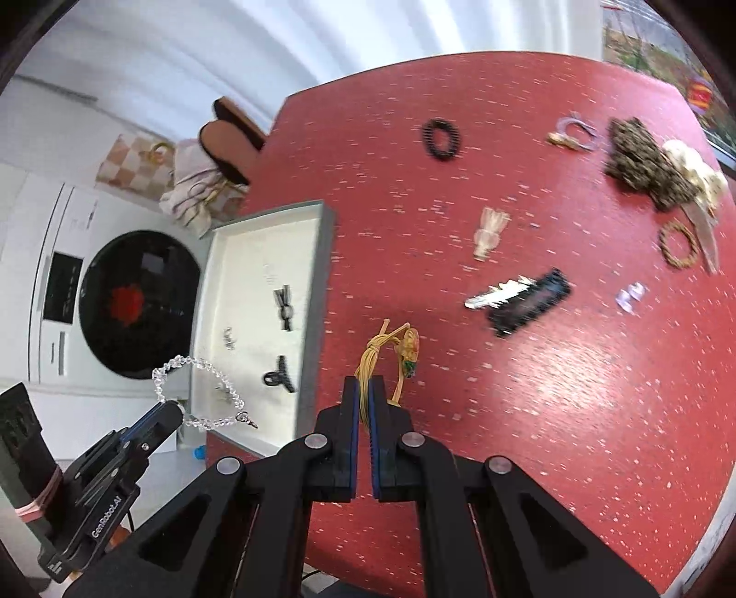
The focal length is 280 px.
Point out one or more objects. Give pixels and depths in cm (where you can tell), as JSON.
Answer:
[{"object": "black comb clip", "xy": [528, 304], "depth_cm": 20.6}, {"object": "washing machine", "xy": [134, 304], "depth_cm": 66.9}, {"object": "coloured bead", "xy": [409, 349], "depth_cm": 14.9}, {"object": "black beaded ring", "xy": [440, 139]}, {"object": "red table", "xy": [551, 413], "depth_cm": 18.7}, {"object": "tray", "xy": [318, 294], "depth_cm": 28.7}]

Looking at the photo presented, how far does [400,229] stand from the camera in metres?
0.28

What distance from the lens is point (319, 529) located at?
0.866ft

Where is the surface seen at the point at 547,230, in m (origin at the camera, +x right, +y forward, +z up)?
(0.170, 0.209, 0.077)

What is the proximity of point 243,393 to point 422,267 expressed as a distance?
269 millimetres

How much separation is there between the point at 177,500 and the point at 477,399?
8.89 inches

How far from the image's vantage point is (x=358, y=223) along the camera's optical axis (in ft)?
0.99

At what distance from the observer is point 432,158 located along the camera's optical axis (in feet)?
0.89

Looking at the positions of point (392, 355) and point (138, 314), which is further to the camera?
point (138, 314)

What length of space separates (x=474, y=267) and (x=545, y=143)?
0.17 meters

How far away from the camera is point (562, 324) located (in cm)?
19.5

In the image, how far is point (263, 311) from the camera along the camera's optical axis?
339mm

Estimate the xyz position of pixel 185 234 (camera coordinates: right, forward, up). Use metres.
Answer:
(-0.602, 0.811, 0.274)

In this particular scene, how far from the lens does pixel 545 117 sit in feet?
0.70

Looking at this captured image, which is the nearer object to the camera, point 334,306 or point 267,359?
point 334,306

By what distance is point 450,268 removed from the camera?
248 mm

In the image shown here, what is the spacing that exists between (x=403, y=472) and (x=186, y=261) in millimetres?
1003

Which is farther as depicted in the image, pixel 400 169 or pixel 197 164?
pixel 197 164
